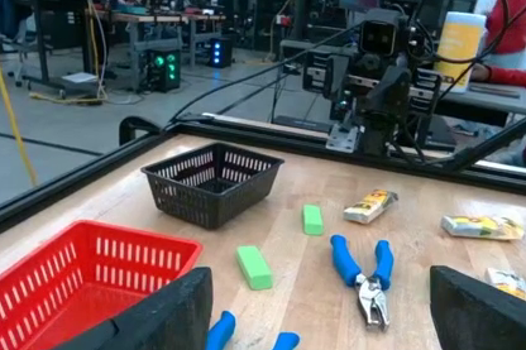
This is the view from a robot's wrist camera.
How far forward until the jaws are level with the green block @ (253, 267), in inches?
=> About 10.1 inches
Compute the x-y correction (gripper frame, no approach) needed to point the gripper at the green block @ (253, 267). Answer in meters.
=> Left: 0.036 meters; down: 0.130 meters
